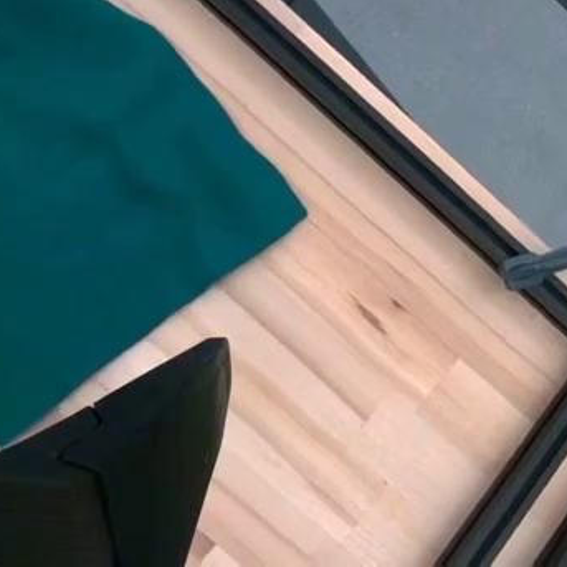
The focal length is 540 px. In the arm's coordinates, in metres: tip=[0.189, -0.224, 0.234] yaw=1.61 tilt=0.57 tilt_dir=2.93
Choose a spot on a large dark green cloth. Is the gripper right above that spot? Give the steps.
Large dark green cloth: at (57, 192)
Where the gripper would land: (312, 371)
Offset right in the image ~ -0.159 m
Offset up in the image ~ 0.106 m
Image right, in the arm's axes = (cos(yaw), sin(yaw)) = (cos(1.61), sin(1.61)) = (-0.039, 0.999)
Image up, in the arm's axes = (-sin(yaw), cos(yaw)) = (-0.999, -0.039)
Move = offset right * image right + offset up * image up = -0.159 * (-0.039, 0.999) + 0.106 * (-0.999, -0.039) = (-0.100, -0.163) m
Target = tip + move = (0.189, -0.224) + (-0.100, -0.163) = (0.089, -0.387) m
Distance to move = sqrt((-0.100)**2 + (-0.163)**2) = 0.191 m
Lined up (within 0.02 m)? 0.191 >= 0.02, so no
